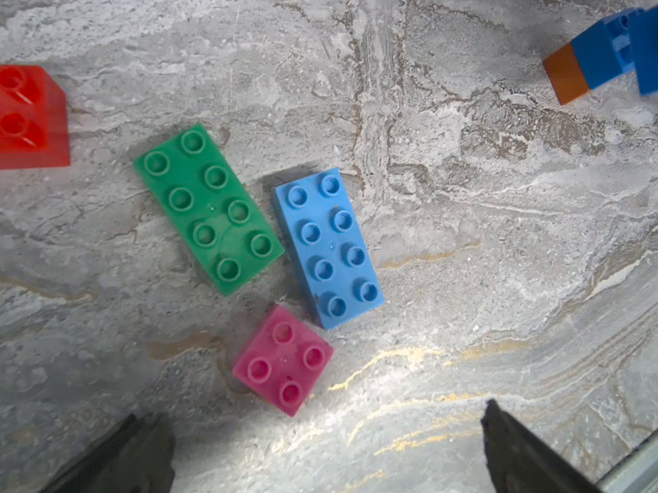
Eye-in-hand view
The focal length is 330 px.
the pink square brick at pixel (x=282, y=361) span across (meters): 0.032
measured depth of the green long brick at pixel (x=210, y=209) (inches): 5.4
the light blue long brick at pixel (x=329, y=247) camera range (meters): 0.151
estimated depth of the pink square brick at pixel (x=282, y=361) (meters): 0.139
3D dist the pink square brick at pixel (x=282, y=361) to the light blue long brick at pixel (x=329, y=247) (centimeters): 5.0
